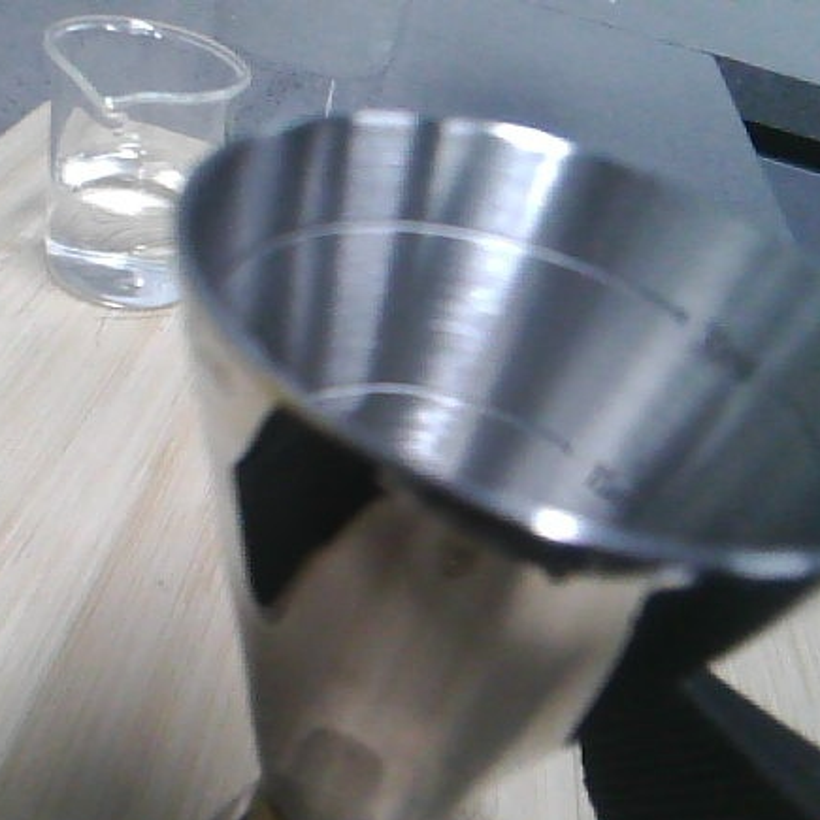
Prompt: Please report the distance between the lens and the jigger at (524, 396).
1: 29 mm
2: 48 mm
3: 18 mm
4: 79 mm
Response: 4: 79 mm

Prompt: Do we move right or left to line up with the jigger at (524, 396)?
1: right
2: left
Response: 1: right

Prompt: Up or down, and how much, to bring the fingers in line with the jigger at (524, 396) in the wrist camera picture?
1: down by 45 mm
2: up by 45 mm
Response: 2: up by 45 mm

